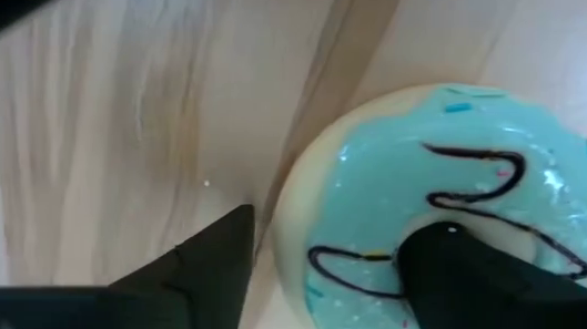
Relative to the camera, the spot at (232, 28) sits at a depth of 0.091 metres.
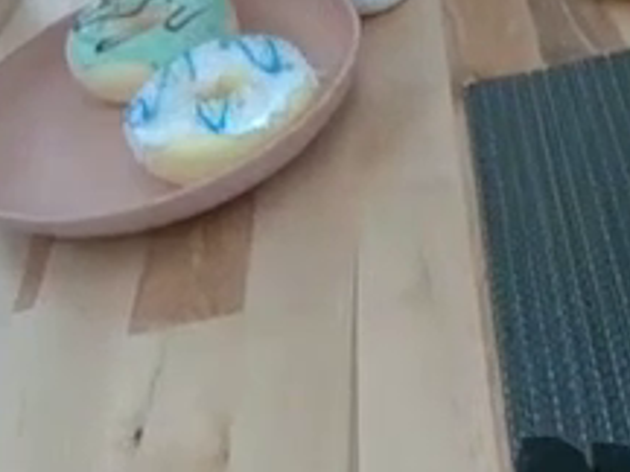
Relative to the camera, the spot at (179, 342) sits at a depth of 0.357 metres.
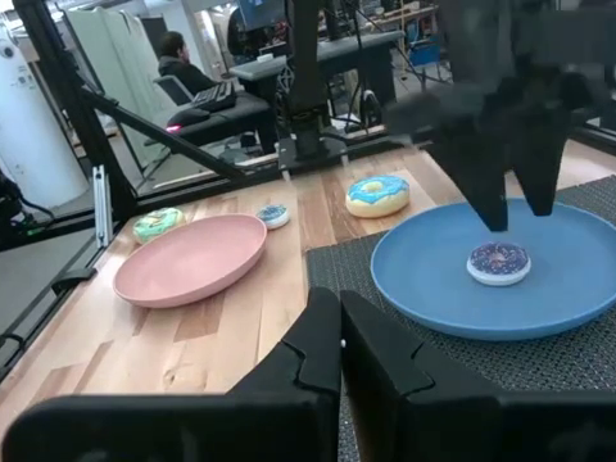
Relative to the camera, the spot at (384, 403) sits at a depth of 0.068 metres.
